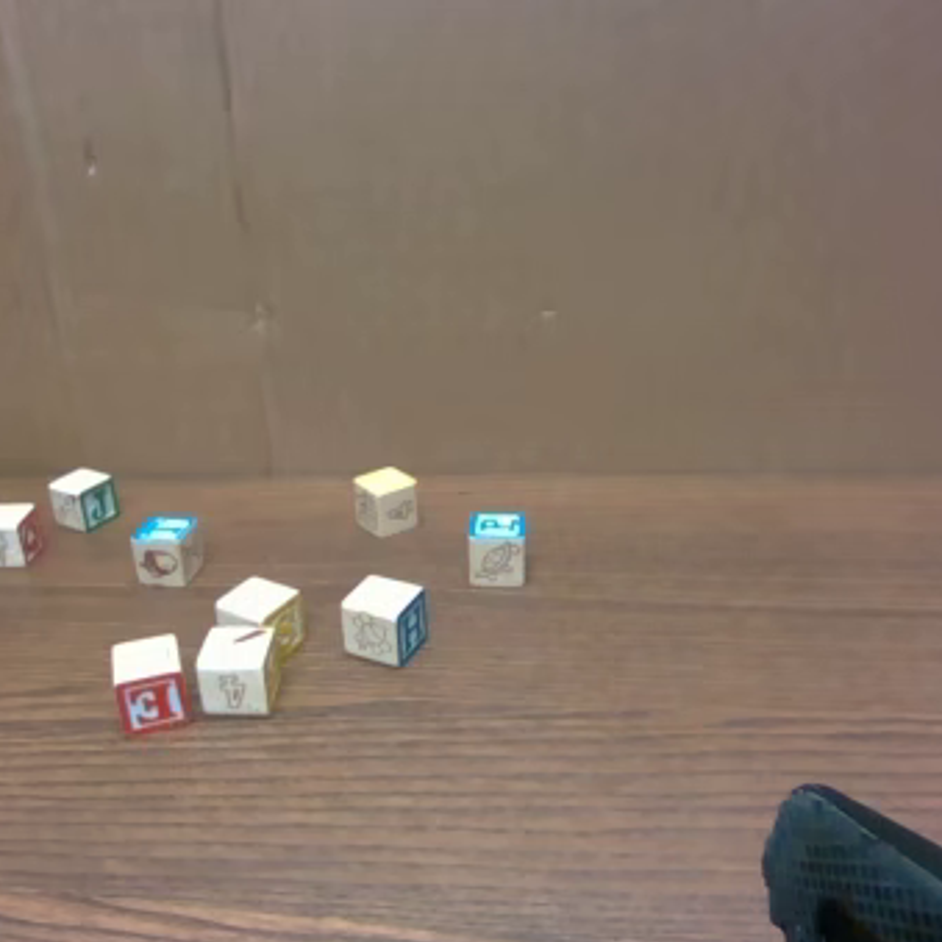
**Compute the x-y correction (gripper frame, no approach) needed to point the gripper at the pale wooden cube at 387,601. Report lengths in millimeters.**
In the gripper's own frame, pointing the fingers straight at the pale wooden cube at 387,601 calls for a shift of 21 mm to the right and 154 mm down.

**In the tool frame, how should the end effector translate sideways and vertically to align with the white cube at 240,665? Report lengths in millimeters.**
The in-plane displacement from the gripper axis to the white cube at 240,665 amounts to 45 mm to the left and 160 mm down.

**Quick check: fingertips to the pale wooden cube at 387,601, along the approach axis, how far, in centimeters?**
About 30.1 cm along the axis.

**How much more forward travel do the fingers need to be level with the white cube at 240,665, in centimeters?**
The white cube at 240,665: 25.7 cm.

